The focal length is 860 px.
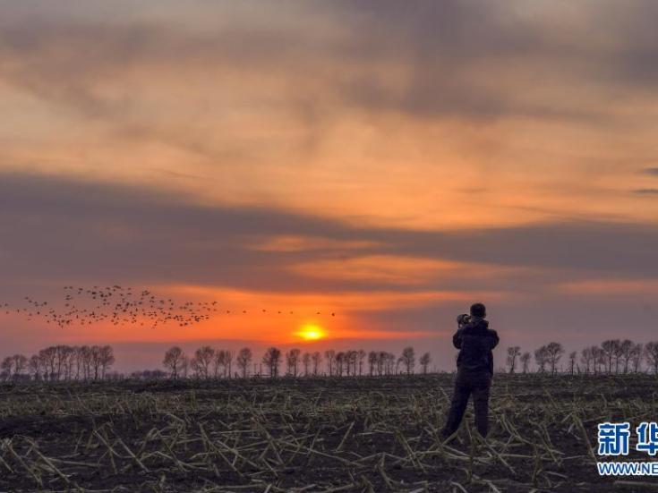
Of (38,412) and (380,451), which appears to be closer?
(380,451)

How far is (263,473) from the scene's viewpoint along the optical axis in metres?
15.5

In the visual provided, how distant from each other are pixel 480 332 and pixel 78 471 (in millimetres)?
8565

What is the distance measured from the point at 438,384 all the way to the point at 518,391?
10.6 meters

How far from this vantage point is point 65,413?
1014 inches

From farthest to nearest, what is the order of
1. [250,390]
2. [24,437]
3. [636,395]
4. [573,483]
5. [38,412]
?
[250,390]
[636,395]
[38,412]
[24,437]
[573,483]

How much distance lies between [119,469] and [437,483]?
6279 mm

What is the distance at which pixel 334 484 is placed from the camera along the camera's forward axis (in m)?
14.4

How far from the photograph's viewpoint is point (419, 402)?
91.0 ft

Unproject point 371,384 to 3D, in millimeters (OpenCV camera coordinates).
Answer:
(2291, 7542, 47131)

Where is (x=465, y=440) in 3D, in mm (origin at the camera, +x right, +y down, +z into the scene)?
(2802, 4009, 17863)

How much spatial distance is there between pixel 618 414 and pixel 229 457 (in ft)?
32.8

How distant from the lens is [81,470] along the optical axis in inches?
647

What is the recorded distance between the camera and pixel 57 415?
993 inches

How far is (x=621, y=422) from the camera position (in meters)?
19.4

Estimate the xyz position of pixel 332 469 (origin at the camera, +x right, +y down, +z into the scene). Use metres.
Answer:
(0.06, 4.07, 15.69)

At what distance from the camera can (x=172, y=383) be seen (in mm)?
50135

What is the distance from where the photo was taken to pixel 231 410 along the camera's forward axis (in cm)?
2455

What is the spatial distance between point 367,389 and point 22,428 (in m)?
19.4

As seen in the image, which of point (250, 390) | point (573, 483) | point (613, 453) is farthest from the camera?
point (250, 390)

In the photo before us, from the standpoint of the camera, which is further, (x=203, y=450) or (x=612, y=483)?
(x=203, y=450)

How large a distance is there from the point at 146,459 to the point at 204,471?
1971 millimetres

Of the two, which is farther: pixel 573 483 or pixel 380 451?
pixel 380 451
